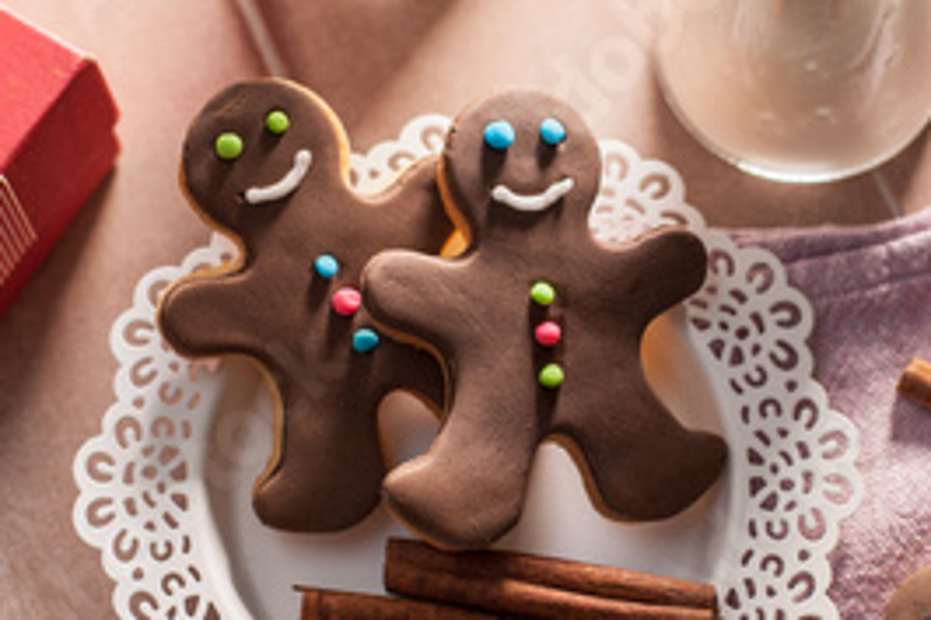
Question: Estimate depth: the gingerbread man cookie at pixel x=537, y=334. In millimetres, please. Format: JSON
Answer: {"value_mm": 735}

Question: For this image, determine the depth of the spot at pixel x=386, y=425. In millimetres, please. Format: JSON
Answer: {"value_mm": 766}

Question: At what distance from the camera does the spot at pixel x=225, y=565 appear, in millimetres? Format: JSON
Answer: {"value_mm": 758}

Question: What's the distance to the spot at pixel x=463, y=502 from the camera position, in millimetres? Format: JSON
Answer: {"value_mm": 727}

